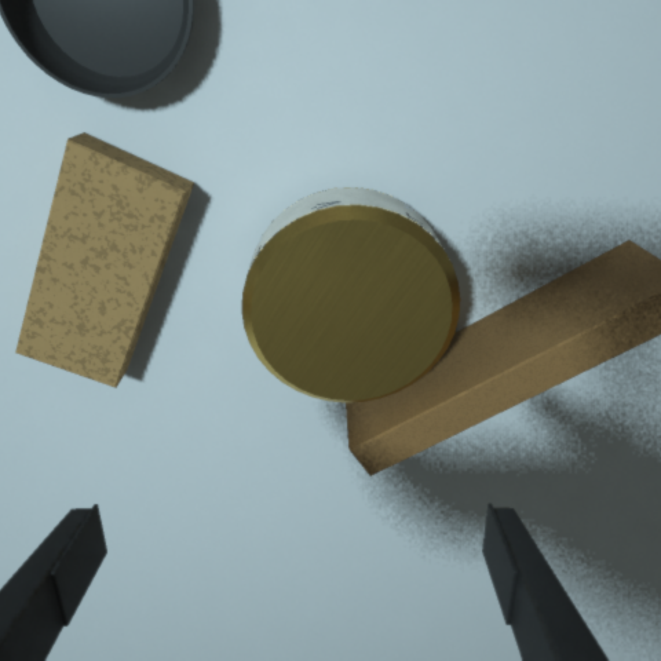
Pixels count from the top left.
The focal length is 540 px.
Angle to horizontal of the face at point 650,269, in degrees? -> 90
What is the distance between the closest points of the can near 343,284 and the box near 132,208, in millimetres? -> 32
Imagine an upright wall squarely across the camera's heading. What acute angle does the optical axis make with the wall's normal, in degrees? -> 62
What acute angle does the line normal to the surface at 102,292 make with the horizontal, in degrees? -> 90
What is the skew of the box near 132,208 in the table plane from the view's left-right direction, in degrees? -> 64
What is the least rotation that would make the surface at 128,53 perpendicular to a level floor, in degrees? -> 90
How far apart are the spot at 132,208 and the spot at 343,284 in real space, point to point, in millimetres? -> 84
